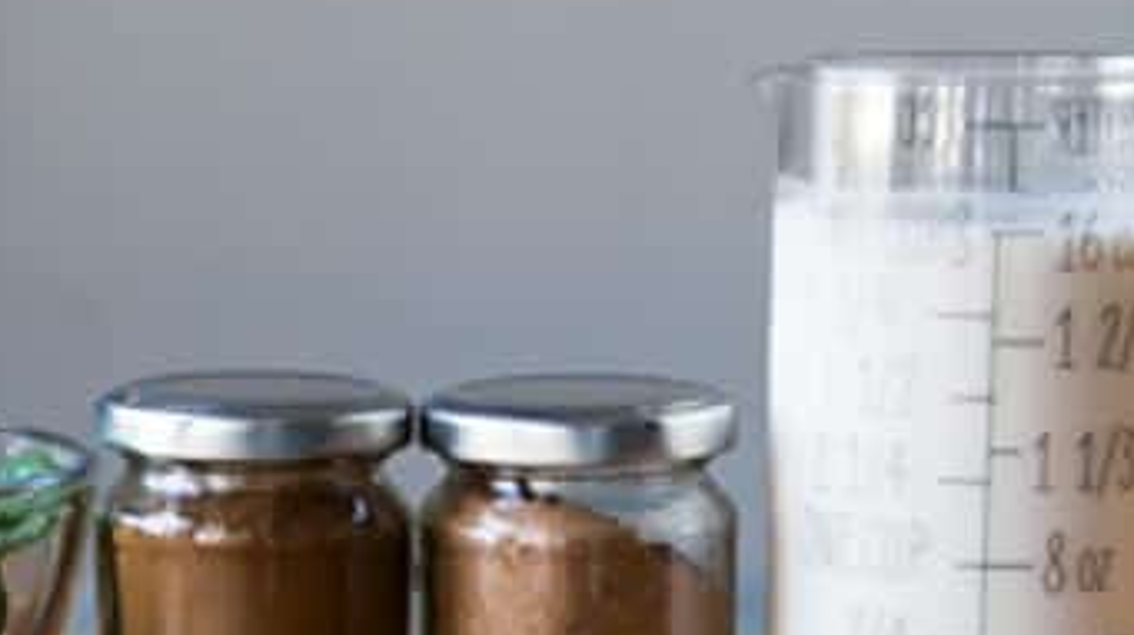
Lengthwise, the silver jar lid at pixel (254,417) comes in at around 5.4 cm.
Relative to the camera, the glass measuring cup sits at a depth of 89.9 cm.
